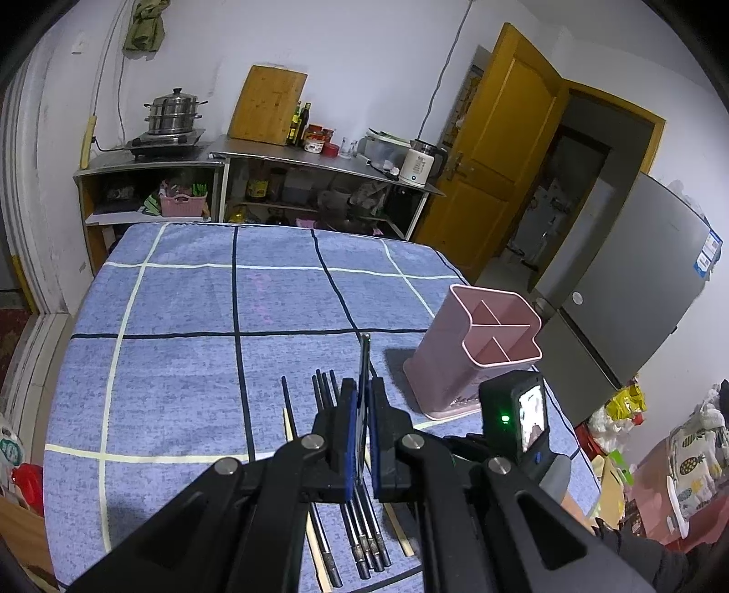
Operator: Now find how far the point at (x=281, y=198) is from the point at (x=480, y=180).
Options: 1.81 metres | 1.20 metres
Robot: 1.20 metres
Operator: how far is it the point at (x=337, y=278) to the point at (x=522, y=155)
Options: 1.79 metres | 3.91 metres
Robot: 1.79 metres
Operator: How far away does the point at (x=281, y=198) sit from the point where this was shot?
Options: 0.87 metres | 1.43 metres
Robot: 1.43 metres
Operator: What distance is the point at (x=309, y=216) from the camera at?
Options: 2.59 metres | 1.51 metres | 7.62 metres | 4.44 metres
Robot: 1.51 metres
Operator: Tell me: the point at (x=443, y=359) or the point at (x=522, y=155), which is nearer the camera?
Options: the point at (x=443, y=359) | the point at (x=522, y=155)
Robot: the point at (x=443, y=359)
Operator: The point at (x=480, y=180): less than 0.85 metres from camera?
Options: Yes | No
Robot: No
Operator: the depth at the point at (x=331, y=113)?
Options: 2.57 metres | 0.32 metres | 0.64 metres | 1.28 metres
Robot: 1.28 metres
